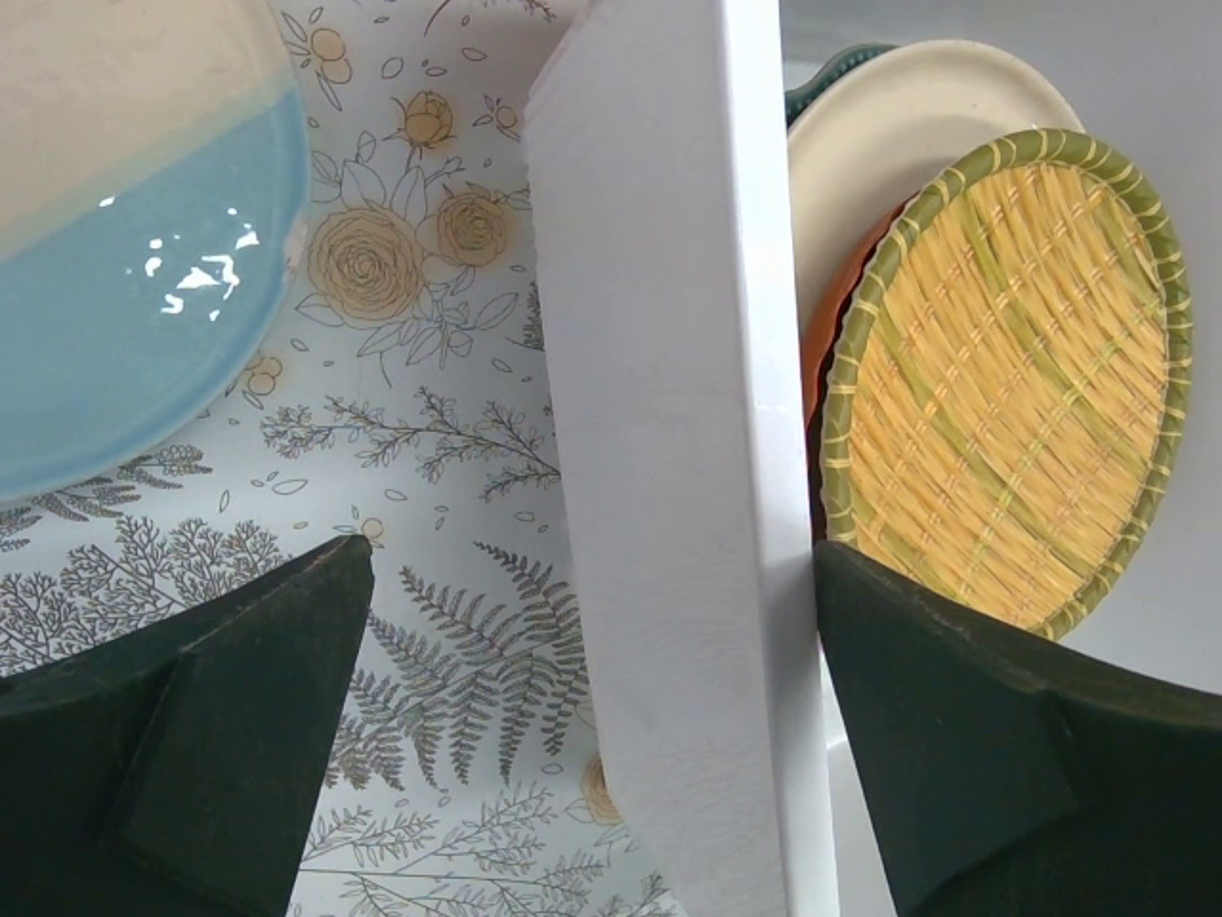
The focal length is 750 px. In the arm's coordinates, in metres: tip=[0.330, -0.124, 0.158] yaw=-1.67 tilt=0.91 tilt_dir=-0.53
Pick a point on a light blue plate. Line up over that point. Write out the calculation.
Light blue plate: at (142, 285)
Spot straight below the gripper: (412, 489)
Error right in the image ≈ -0.084 m
Error up in the image ≈ 0.067 m
Image right, in the arm's axes = (cos(yaw), sin(yaw)) = (cos(-1.67), sin(-1.67)) = (-0.099, -0.995)
Image up, in the arm's axes = (-sin(yaw), cos(yaw)) = (0.995, -0.099)
Move = error right × image right + error up × image up = -0.084 × (-0.099, -0.995) + 0.067 × (0.995, -0.099) = (0.075, 0.077) m
Goal = tip + move = (0.330, -0.124) + (0.075, 0.077) = (0.405, -0.047) m
Length of the move = √(0.075² + 0.077²) = 0.107 m
Lined up already (within 0.02 m)? 0.107 ≥ 0.02, so no
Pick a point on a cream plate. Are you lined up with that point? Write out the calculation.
Cream plate: at (919, 106)
Spot straight below the gripper: (412, 489)
Error right in the image ≈ 0.132 m
Error up in the image ≈ 0.123 m
Image right, in the arm's axes = (cos(yaw), sin(yaw)) = (cos(-1.67), sin(-1.67)) = (-0.099, -0.995)
Image up, in the arm's axes = (-sin(yaw), cos(yaw)) = (0.995, -0.099)
Move = error right × image right + error up × image up = 0.132 × (-0.099, -0.995) + 0.123 × (0.995, -0.099) = (0.109, -0.144) m
Goal = tip + move = (0.330, -0.124) + (0.109, -0.144) = (0.439, -0.268) m
Length of the move = √(0.109² + (-0.144)²) = 0.181 m
Lined up (within 0.02 m)? 0.181 ≥ 0.02, so no
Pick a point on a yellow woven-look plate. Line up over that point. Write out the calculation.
Yellow woven-look plate: at (1007, 381)
Spot straight below the gripper: (412, 489)
Error right in the image ≈ 0.177 m
Error up in the image ≈ 0.039 m
Image right, in the arm's axes = (cos(yaw), sin(yaw)) = (cos(-1.67), sin(-1.67)) = (-0.099, -0.995)
Image up, in the arm's axes = (-sin(yaw), cos(yaw)) = (0.995, -0.099)
Move = error right × image right + error up × image up = 0.177 × (-0.099, -0.995) + 0.039 × (0.995, -0.099) = (0.021, -0.180) m
Goal = tip + move = (0.330, -0.124) + (0.021, -0.180) = (0.351, -0.304) m
Length of the move = √(0.021² + (-0.180)²) = 0.181 m
Lined up already (within 0.02 m)? 0.181 ≥ 0.02, so no
